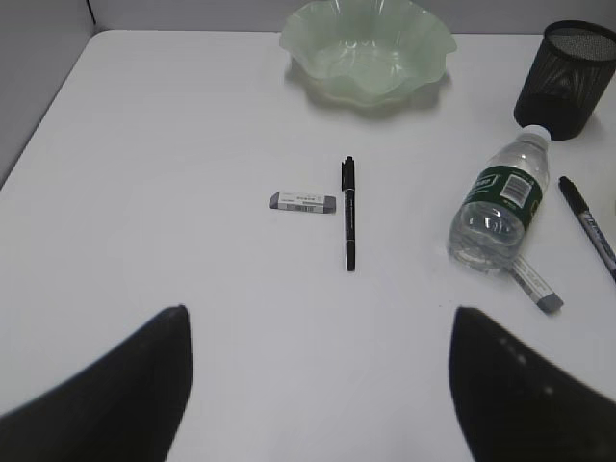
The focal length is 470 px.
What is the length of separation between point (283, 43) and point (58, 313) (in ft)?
1.25

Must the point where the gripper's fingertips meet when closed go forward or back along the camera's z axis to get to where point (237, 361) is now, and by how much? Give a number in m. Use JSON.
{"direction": "forward", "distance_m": 0.244}

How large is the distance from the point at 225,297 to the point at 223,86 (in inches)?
12.25

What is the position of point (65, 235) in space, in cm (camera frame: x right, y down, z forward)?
(-22.4, 1.9, 44.2)

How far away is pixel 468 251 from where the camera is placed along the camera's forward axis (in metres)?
0.42

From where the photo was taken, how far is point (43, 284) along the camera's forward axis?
0.41 metres

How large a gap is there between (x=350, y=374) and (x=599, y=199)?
0.32 metres

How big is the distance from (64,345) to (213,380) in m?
0.12

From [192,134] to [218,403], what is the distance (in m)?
0.31

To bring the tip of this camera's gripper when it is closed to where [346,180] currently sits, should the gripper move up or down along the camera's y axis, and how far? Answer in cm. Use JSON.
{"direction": "up", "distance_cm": 7.0}

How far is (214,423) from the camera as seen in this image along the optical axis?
0.33 m

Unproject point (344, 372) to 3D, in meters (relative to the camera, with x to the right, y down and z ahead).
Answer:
(0.027, 0.120, 0.359)

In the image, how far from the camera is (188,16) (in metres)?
0.68

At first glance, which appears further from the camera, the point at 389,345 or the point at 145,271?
the point at 145,271

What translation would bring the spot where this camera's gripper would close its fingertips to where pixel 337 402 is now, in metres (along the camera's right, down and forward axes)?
(0.019, 0.101, 0.225)

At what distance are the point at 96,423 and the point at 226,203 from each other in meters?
0.40

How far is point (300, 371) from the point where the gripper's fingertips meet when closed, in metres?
0.25

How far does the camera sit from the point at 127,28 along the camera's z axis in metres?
0.69

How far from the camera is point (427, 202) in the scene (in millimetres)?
474

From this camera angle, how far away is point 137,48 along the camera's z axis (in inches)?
25.94

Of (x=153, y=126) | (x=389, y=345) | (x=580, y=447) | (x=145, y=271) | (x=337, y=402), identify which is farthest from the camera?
(x=153, y=126)

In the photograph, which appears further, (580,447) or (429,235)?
(429,235)

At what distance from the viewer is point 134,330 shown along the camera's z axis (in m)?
0.38

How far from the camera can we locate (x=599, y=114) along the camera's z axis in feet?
1.88

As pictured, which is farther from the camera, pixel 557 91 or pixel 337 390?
pixel 557 91

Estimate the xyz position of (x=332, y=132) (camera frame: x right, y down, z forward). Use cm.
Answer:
(2.8, -9.5, 54.5)

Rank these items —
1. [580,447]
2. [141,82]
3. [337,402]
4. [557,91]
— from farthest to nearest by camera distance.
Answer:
[141,82], [557,91], [337,402], [580,447]
